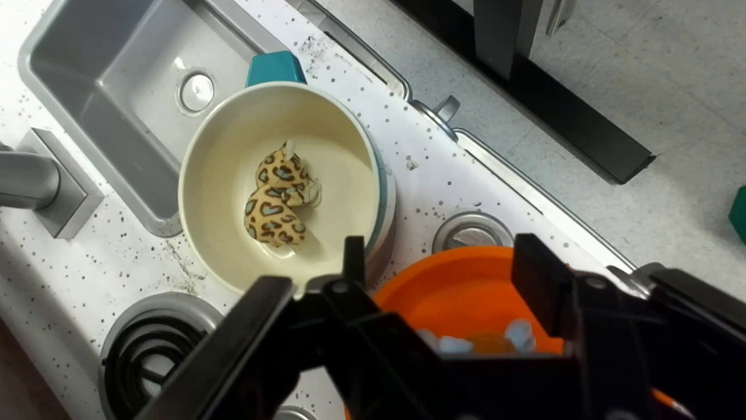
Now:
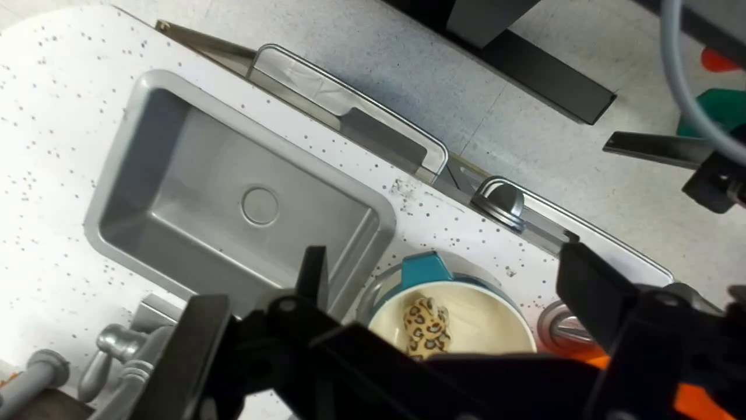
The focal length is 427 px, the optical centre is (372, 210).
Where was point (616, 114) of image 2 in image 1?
[654, 180]
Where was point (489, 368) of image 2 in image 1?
on the gripper
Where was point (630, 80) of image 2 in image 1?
[675, 147]
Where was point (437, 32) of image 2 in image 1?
[470, 63]
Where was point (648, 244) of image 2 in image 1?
hidden
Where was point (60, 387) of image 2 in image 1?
out of view
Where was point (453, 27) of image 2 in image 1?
[480, 52]
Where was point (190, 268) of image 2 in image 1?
[101, 124]
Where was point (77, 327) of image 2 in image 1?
out of view
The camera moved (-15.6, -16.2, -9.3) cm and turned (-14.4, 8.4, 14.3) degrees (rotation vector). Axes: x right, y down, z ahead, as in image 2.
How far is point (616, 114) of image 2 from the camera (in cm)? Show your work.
In image 1: (654, 180)
Lens distortion: small
Corrected for the turn = (654, 180) rotated by (14.4, -8.4, -14.3) degrees = (559, 14)
Shift in y = 14 - 114 = -100 px
Pixels from centre = 14 - 210 = -196 px
Depth = (focal length × move down - pixels from centre × move ahead) / shift = (427 × (-16.2) - (-196) × (-9.3)) / (-100) = (-6917.4 - 1822.8) / (-100) = -8740.2 / (-100) = 87.4 cm
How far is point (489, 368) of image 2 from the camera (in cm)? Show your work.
In image 1: it moves with the camera, so can't triangulate
Depth ≈ 9.2 cm
